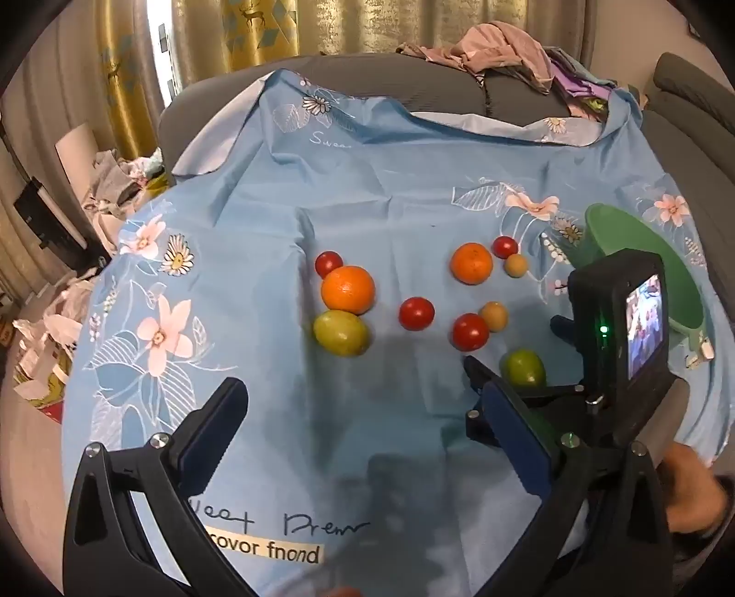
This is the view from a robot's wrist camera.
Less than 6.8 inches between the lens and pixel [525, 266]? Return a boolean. False
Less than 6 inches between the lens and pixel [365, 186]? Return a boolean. False
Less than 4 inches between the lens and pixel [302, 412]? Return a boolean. False
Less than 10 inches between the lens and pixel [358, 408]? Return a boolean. True
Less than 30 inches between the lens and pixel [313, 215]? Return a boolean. True
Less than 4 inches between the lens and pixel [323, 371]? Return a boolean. False
